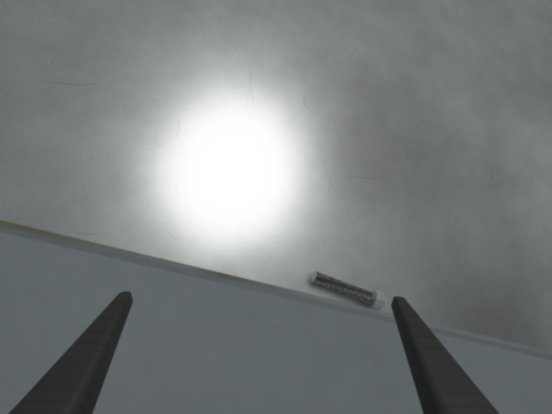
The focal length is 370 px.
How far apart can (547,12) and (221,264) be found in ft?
1.166

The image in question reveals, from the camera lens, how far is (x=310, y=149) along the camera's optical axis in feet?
0.704

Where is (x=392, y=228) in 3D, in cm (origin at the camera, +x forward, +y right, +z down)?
(21.5, 6.9, 1.2)

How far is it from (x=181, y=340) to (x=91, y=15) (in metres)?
0.928

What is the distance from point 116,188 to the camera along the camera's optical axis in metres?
0.179

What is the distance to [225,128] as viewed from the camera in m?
0.204

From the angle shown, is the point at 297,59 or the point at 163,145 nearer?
the point at 163,145

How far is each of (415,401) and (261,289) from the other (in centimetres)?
115.6

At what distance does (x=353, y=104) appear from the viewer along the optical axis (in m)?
0.232

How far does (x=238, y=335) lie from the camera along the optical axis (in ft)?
3.384

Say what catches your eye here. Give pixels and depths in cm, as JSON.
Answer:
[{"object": "bolt", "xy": [351, 290], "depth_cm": 18.9}]

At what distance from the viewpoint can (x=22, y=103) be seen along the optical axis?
0.178 m

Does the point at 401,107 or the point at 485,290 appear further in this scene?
the point at 401,107

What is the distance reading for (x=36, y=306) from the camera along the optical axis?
3.021 feet

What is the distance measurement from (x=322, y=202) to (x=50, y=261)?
0.981m

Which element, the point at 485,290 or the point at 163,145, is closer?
the point at 163,145

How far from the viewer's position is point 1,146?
17.0 cm

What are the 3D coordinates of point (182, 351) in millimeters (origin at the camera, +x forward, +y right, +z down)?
(981, -252, 388)
